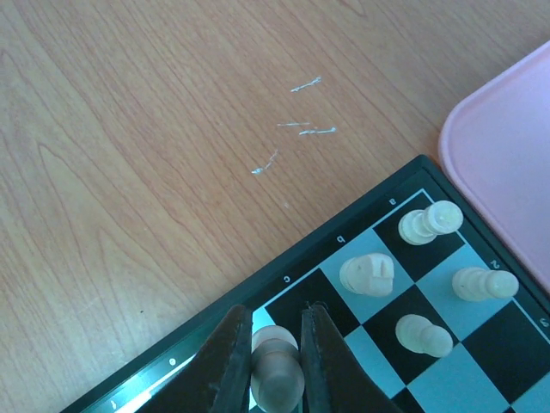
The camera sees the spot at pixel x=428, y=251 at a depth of 15.8 cm.
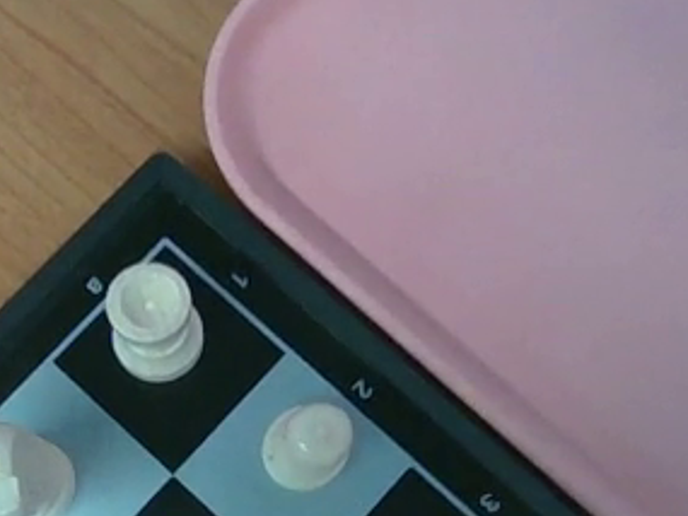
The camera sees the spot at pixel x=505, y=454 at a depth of 18.1 cm.
